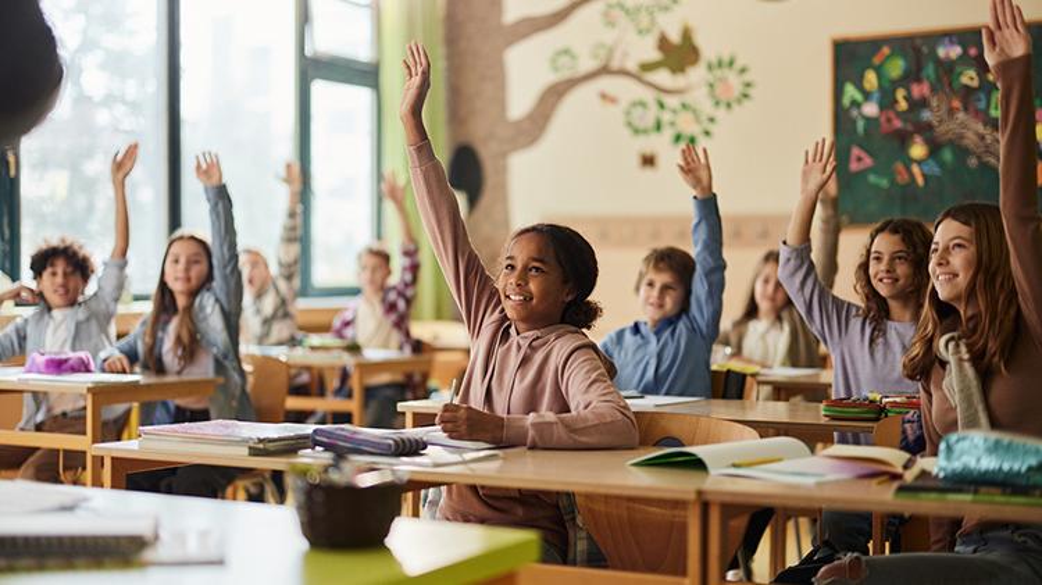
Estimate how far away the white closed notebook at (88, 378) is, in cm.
409.4
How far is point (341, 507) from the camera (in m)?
1.510
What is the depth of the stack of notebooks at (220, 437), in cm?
254.7
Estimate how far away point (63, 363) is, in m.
4.297
